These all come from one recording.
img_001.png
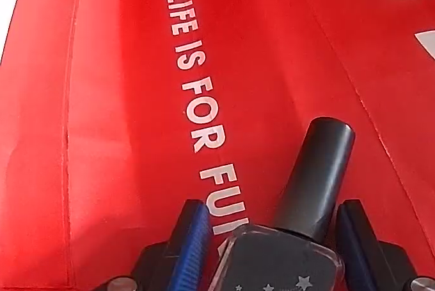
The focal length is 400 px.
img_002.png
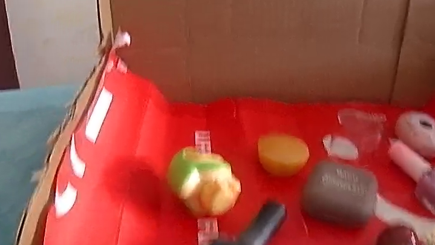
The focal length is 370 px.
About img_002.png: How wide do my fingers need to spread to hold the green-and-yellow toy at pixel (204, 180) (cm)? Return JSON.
{"result_cm": 3.8}
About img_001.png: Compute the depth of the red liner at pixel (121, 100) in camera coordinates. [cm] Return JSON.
{"result_cm": 15.4}
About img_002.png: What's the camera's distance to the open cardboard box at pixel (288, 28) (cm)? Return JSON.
{"result_cm": 32.4}
